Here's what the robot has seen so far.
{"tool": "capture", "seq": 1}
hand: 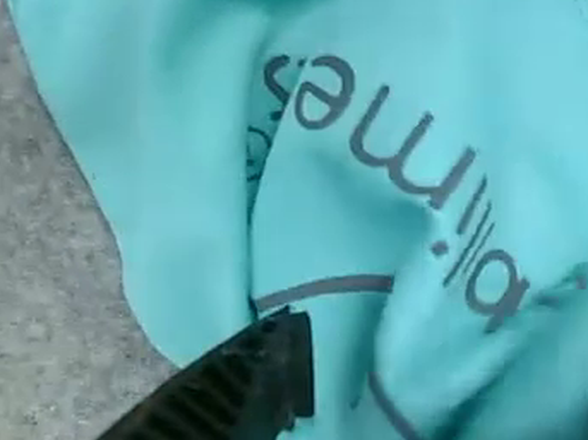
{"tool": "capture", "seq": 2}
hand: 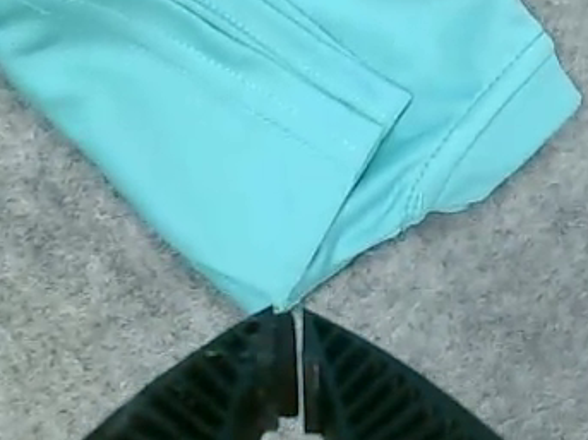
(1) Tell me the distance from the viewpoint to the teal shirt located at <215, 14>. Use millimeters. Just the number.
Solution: 243
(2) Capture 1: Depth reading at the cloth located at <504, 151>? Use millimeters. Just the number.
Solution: 128
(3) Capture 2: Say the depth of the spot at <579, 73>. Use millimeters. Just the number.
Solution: 263
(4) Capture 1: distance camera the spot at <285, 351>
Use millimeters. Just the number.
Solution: 123
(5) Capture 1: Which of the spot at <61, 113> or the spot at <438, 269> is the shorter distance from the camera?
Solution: spot at <438, 269>
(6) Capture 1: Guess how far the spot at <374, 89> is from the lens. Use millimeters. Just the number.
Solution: 130
